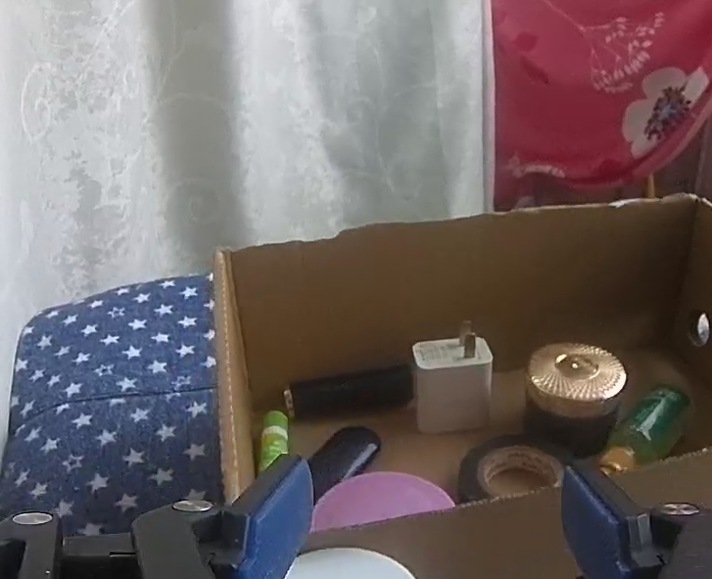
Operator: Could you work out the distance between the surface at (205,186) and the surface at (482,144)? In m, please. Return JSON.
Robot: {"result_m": 0.559}
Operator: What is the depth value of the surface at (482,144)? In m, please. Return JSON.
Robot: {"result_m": 1.348}
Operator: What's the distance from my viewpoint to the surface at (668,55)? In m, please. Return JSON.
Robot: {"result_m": 1.263}
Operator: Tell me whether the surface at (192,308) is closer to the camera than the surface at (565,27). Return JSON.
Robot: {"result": true}
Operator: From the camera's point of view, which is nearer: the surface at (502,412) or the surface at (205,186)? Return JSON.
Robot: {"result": "surface at (502,412)"}
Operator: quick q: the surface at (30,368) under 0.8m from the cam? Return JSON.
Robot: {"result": true}
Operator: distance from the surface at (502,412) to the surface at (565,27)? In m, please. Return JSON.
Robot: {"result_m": 1.180}
